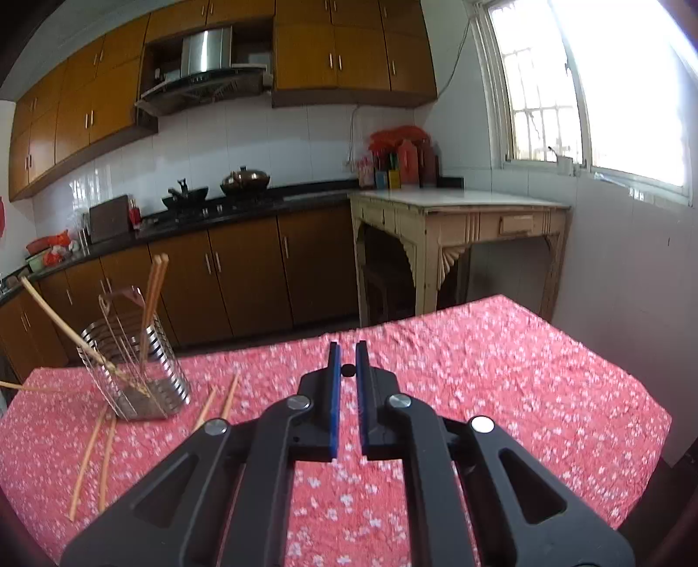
> what is distance of point (453, 430) to the camera
[A] 0.04 m [B] 0.13 m [C] 0.07 m
C
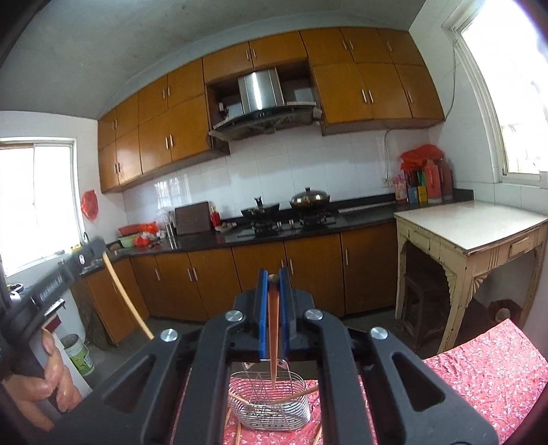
> what is distance of point (236, 163) to the camera
[A] 1.91 m [B] 3.22 m [C] 1.13 m
A
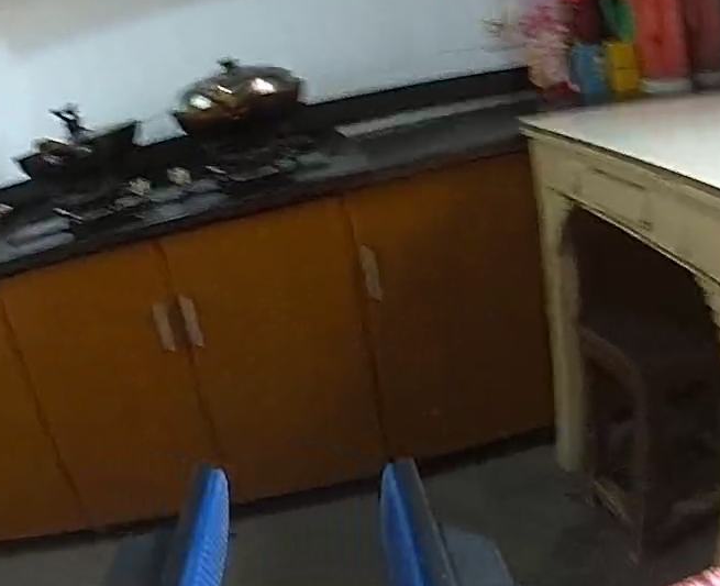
> what is distance of point (104, 360) to the camera
[A] 2.88 m [B] 1.34 m [C] 1.97 m
B
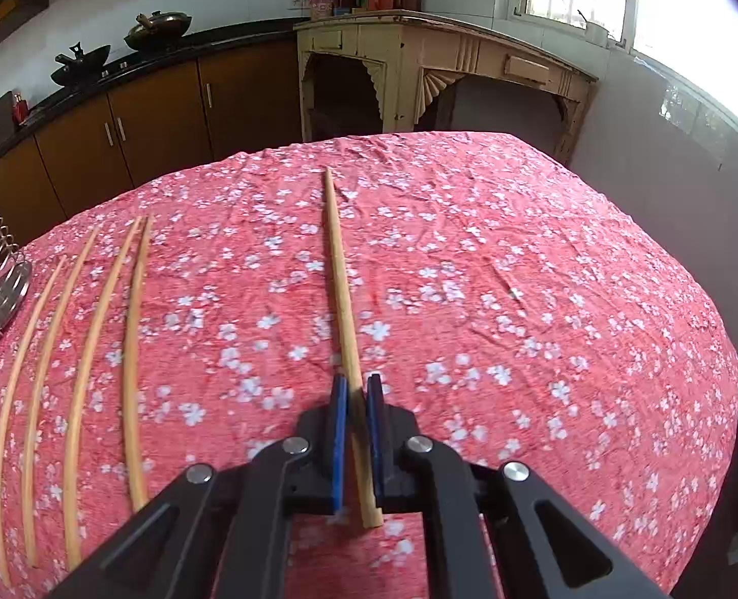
> what is distance of point (218, 131) to the camera
[A] 1.04 m [B] 0.55 m [C] 1.94 m [D] 0.29 m
A
